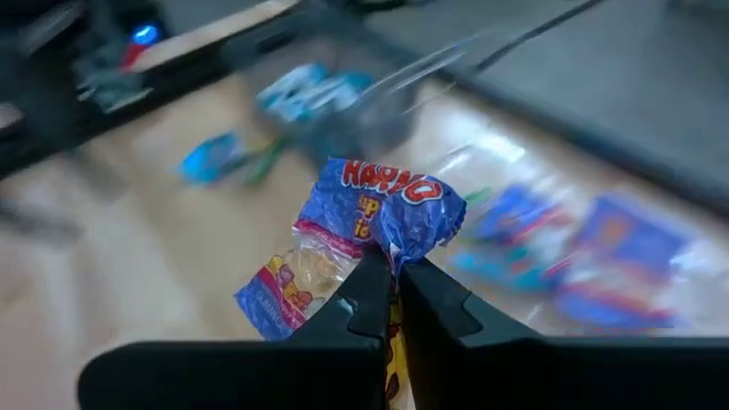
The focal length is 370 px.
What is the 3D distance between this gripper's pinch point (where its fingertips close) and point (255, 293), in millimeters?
58

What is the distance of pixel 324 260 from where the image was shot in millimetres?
132

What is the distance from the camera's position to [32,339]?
0.28 m

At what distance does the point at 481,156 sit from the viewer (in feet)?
1.20

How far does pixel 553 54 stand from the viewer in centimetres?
203.2

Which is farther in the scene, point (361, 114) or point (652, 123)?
point (652, 123)

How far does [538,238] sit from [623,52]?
7.487ft

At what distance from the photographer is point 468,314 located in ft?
0.22

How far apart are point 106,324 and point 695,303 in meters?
0.43

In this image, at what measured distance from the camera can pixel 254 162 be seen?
37.2 cm

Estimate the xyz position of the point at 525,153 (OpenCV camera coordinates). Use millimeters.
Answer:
(159, -47, 361)

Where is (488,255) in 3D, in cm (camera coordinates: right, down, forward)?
(9.2, 4.0, 27.2)

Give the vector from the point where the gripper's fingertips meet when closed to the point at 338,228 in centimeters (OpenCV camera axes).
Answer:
(-1.9, -0.9, 2.0)

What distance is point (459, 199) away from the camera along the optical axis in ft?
0.34

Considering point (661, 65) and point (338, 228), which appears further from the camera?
point (661, 65)

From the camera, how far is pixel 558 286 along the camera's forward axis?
25.4 cm

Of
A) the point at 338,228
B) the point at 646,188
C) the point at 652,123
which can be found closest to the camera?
the point at 338,228

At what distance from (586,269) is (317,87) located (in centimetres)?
33.3

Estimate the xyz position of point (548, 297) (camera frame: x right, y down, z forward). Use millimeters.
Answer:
(130, 67, 259)

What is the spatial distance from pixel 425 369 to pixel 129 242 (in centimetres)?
34.4

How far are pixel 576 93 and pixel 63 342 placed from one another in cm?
207.3

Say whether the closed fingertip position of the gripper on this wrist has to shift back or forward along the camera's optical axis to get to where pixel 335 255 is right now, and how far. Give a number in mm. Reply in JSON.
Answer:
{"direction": "forward", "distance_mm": 20}

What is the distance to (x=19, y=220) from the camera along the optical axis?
1.199 ft

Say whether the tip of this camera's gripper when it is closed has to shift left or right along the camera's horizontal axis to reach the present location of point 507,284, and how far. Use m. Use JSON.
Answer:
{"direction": "right", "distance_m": 0.091}

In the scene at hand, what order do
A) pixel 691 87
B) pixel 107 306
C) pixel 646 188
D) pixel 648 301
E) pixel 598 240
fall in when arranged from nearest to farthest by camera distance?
pixel 648 301 < pixel 598 240 < pixel 107 306 < pixel 646 188 < pixel 691 87

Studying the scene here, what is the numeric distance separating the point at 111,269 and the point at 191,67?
0.982ft

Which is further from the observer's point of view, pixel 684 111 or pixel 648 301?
pixel 684 111
